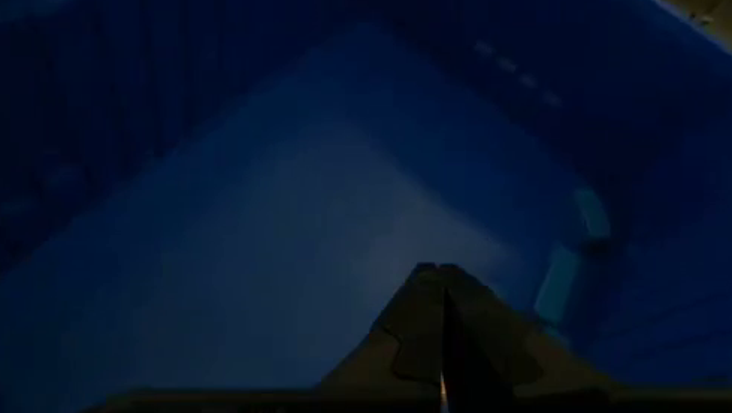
Operator: Depth reading at point <168, 255>, in centimeters? Round it.
Robot: 39 cm
Operator: Give an estimate of the distance between point <314, 99> and point <168, 255>. Use centimeters. Round it.
Robot: 22 cm
Operator: How far is point <528, 162> beyond point <221, 3> as seen from the camera, in centimeters? Round it.
Robot: 16 cm
Operator: what is distance of point <274, 261> to the camera
Use centimeters. Round it.
Robot: 41 cm
Operator: Give me the range from the camera to point <314, 99>. Use centimeters. Round it.
Robot: 51 cm
Operator: Give me the depth of point <301, 124>. Use centimeters. Round it.
Robot: 49 cm
Operator: What depth would a depth sensor at the camera report for point <178, 133>, in centimeters? Round it.
Robot: 44 cm
Operator: how far point <178, 133> from point <221, 3>
Use centimeters. Round it.
Robot: 12 cm
